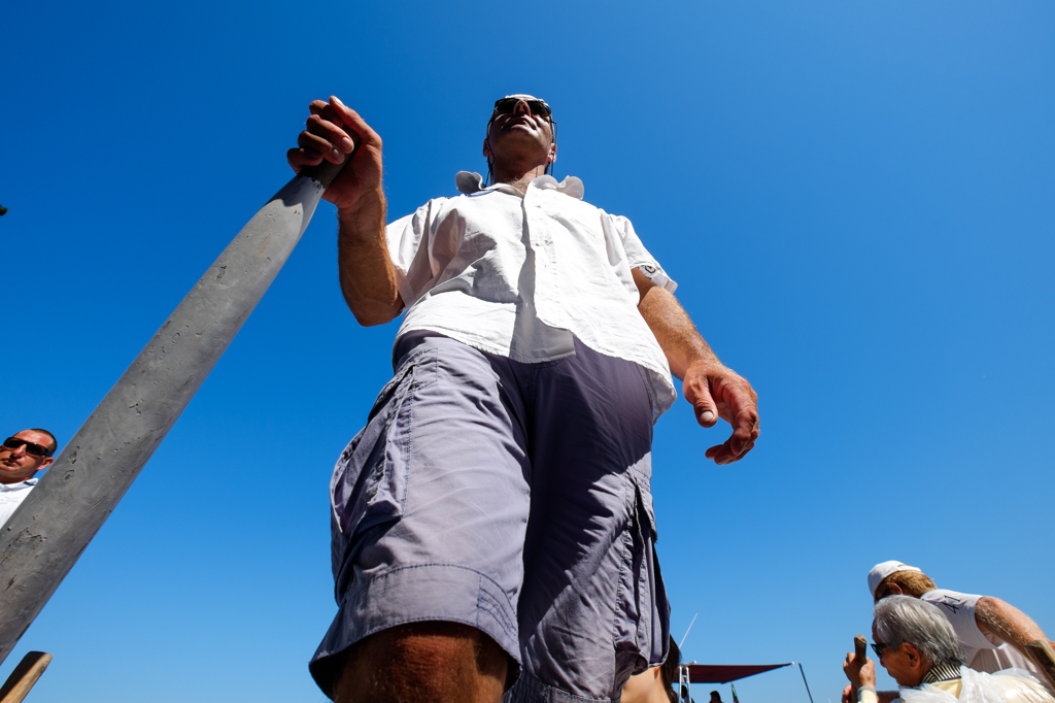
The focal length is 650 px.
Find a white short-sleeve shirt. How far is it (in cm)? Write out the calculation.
Position in the image: (529, 274)
Endpoints: (385, 230), (657, 342)
Size in the image = √((657 - 385)² + (342 - 230)²) = 294 px
Real size ≈ 57.6 cm
Distance = focal length × real size / size in the image = 650 × 57.6 / 294 = 127.3 cm
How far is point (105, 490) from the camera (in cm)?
62.5
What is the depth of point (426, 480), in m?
0.84
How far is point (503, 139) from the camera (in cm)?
179.4
